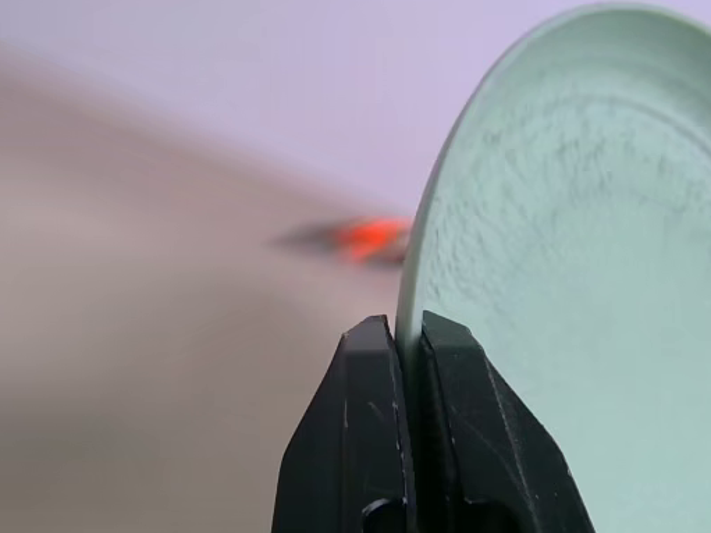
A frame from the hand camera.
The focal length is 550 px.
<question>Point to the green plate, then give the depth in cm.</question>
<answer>x=600, y=298, 14 cm</answer>
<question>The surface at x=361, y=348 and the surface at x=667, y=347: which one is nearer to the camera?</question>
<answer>surface at x=361, y=348</answer>
